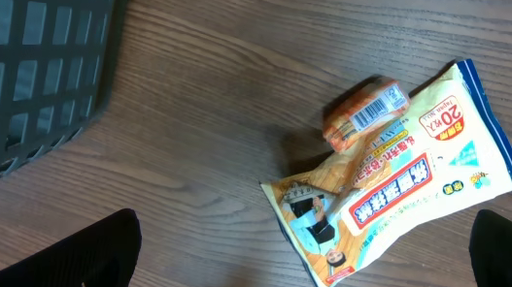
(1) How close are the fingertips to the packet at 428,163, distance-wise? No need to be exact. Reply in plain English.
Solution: The fingertips are 9 inches from the packet at 428,163.
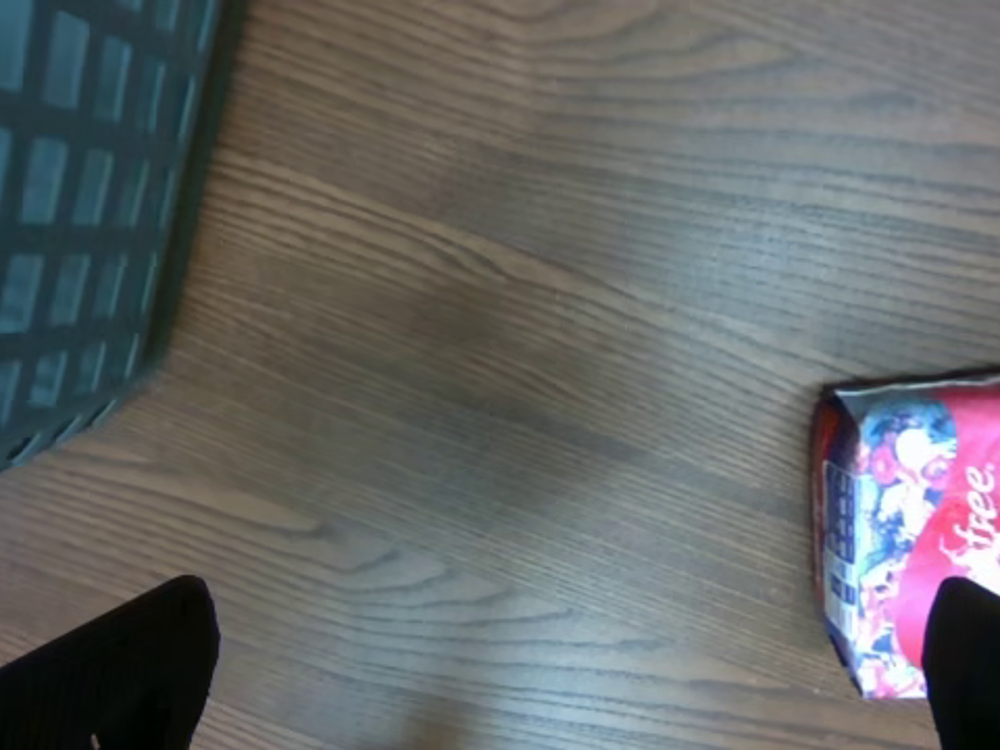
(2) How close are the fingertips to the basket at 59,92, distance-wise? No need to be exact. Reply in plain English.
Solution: The fingertips are 8 inches from the basket at 59,92.
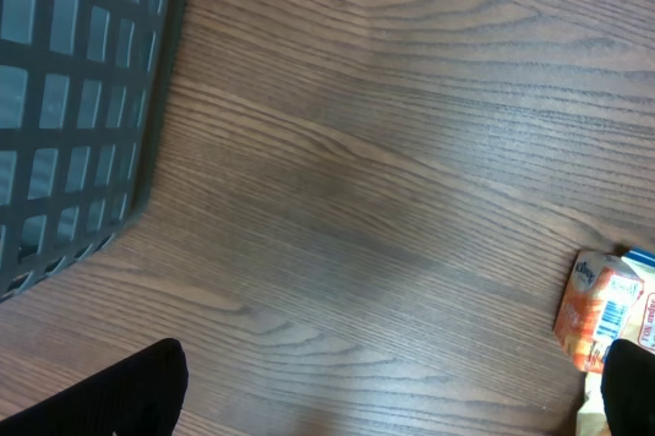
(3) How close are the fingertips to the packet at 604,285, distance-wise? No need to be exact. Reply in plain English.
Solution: The fingertips are 9 inches from the packet at 604,285.
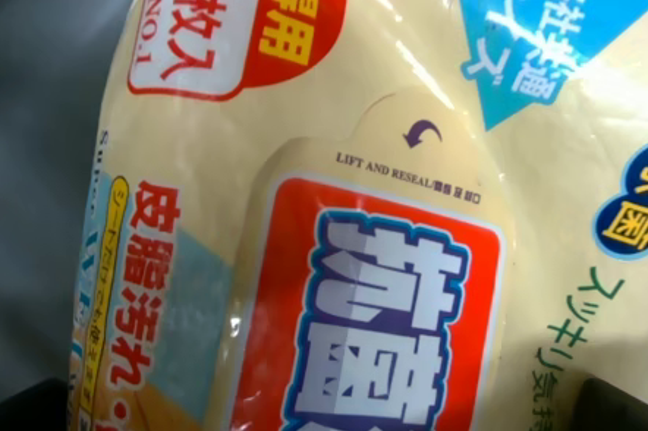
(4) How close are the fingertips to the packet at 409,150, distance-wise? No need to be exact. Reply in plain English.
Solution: The fingertips are 2 inches from the packet at 409,150.
